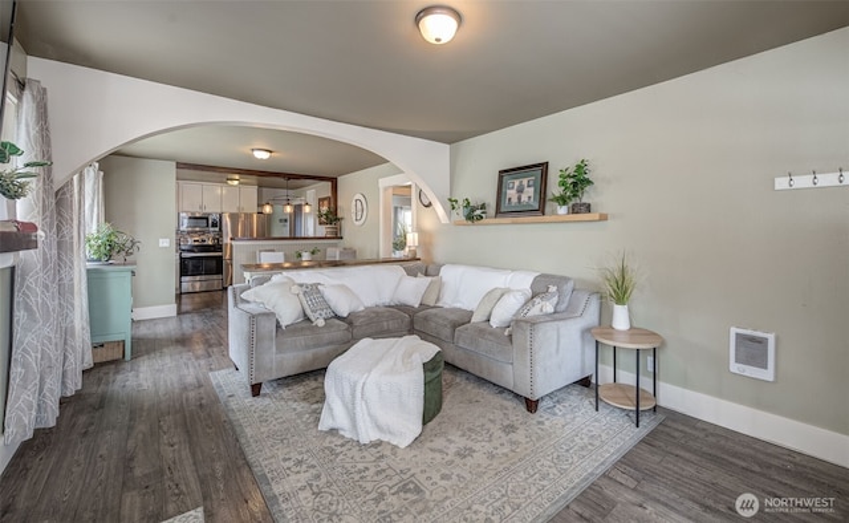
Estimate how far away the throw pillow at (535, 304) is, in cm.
303.3
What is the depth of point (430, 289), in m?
4.19
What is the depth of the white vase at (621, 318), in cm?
277.7
